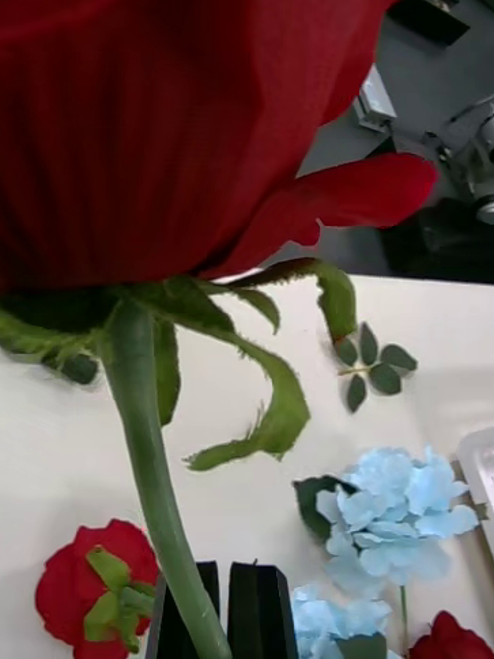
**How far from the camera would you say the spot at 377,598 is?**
Its depth is about 52.0 cm.

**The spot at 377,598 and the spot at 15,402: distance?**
It's about 38.2 cm.

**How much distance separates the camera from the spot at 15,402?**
The camera is 39.3 cm from the spot at 15,402.

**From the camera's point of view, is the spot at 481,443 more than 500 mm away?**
Yep

